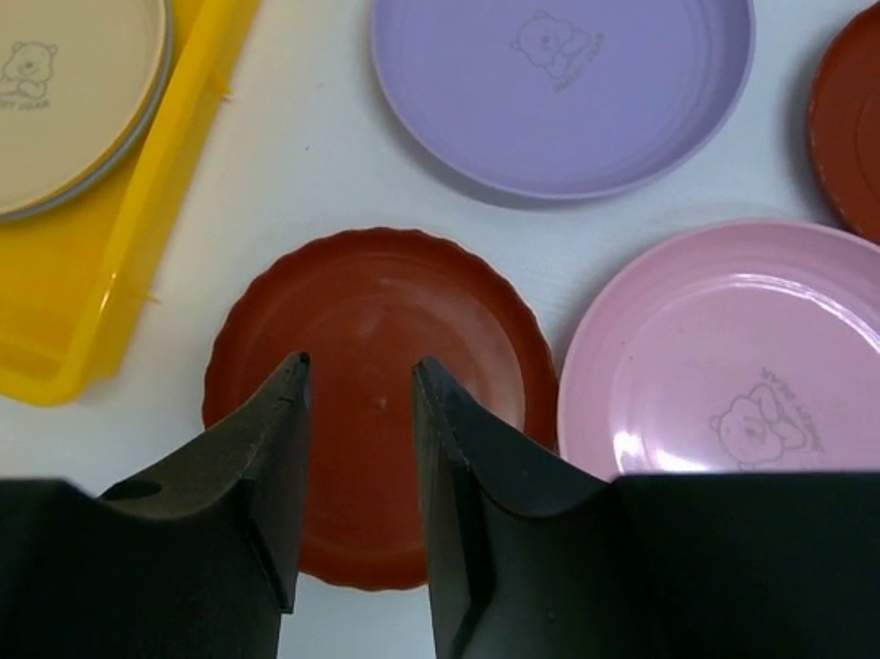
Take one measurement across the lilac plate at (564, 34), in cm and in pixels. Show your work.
Physical size ≈ 20.0 cm
Opposite edges: (374, 39), (752, 39)
Size in the image = 752 - 374 = 378 px
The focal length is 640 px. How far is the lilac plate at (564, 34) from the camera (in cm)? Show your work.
Distance = focal length · physical size / size in the image = 640 · 20.0 / 378 = 33.9 cm
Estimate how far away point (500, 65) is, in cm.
35.9
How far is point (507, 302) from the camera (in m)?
0.319
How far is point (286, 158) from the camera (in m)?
0.359
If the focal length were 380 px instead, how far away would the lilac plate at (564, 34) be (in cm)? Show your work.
Distance = focal length · physical size / size in the image = 380 · 20.0 / 378 = 20.1 cm
